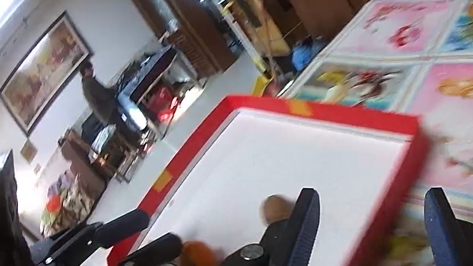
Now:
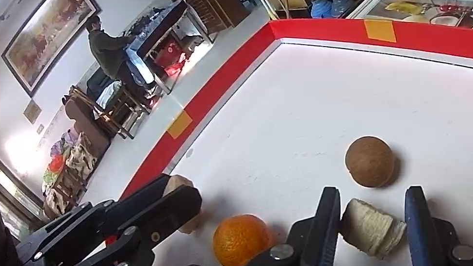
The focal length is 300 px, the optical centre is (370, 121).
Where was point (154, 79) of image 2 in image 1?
[147, 124]
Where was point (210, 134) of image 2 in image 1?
[185, 188]
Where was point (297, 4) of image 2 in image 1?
[280, 50]
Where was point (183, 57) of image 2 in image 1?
[175, 101]
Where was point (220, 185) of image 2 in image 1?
[191, 227]
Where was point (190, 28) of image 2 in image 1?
[181, 73]
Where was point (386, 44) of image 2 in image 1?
[306, 117]
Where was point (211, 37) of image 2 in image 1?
[201, 82]
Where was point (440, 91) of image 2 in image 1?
[337, 157]
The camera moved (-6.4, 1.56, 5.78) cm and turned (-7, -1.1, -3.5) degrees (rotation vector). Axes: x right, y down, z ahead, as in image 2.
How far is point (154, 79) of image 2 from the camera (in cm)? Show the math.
In image 1: (147, 124)
Lens distortion: too large to triangulate
Depth by eye ≈ 279.2 cm
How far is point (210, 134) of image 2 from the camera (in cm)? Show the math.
In image 1: (185, 188)
Lens distortion: too large to triangulate
Depth by eye ≈ 23.5 cm
